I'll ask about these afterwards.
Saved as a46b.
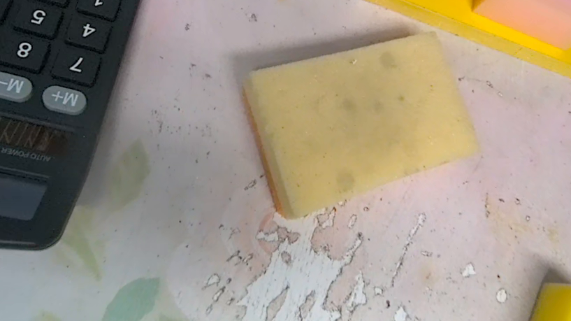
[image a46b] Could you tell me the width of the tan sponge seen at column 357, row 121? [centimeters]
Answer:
6.9 cm wide.
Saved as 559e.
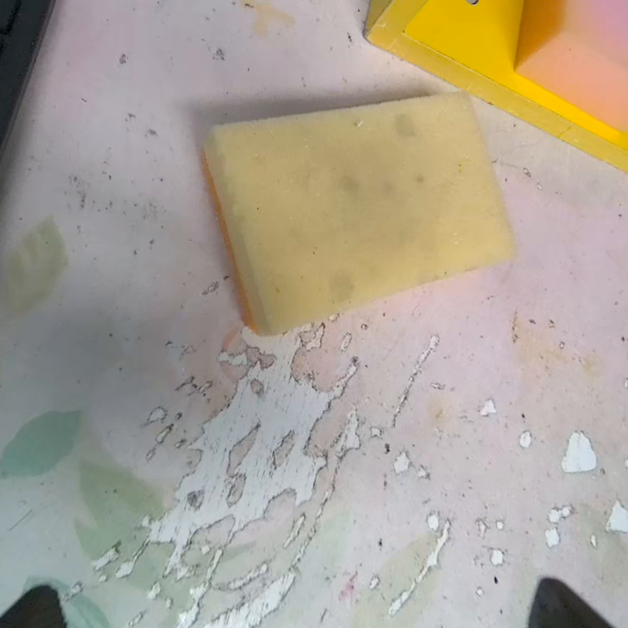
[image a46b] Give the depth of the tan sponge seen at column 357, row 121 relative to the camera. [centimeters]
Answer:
Looks like 24.5 cm.
